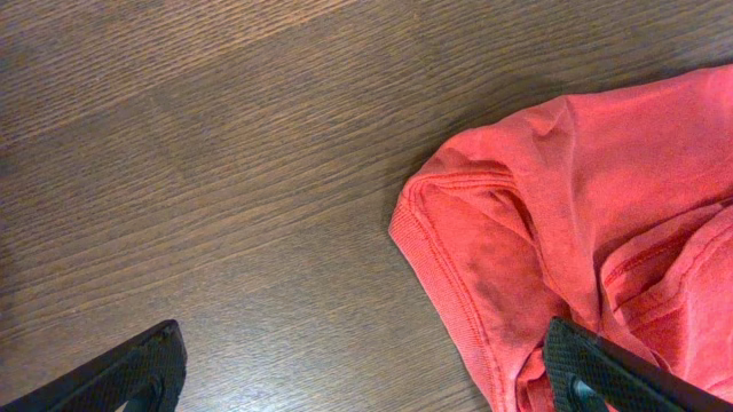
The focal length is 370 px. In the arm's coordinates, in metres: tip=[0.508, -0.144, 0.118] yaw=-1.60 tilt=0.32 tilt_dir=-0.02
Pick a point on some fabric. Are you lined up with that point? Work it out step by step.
Fabric: at (564, 218)
Spot straight below the gripper: (366, 236)
Error right in the picture: about 0.103 m
Error up in the picture: about 0.016 m
Picture right, in the arm's axes = (cos(yaw), sin(yaw)) = (cos(-1.60), sin(-1.60)) = (-0.029, -1.000)
Picture up, in the arm's axes = (-sin(yaw), cos(yaw)) = (1.000, -0.029)
Move = error right * picture right + error up * picture up = 0.103 * (-0.029, -1.000) + 0.016 * (1.000, -0.029) = (0.013, -0.103) m
New position = tip + move = (0.508, -0.144) + (0.013, -0.103) = (0.521, -0.247) m
Length of the move = sqrt(0.013^2 + (-0.103)^2) = 0.104 m
Lined up (within 0.02 m)? 0.104 >= 0.02, so no
